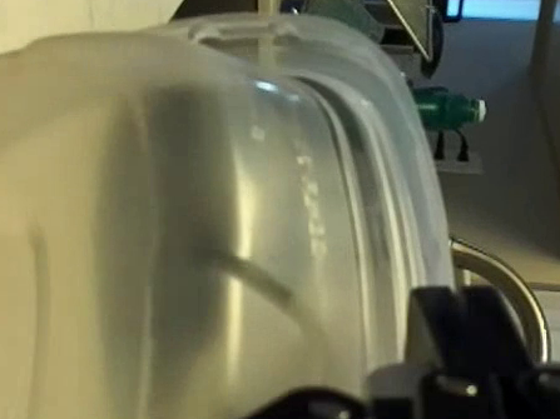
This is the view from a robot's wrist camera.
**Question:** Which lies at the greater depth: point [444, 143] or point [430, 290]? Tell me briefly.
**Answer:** Point [444, 143].

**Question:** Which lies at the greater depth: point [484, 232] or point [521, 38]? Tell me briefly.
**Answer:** Point [521, 38].

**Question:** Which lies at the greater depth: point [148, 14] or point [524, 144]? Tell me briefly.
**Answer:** Point [524, 144].

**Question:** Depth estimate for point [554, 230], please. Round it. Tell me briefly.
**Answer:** Looks like 1.4m.

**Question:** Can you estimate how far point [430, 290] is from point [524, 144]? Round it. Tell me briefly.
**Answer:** Roughly 1.5m in a straight line.

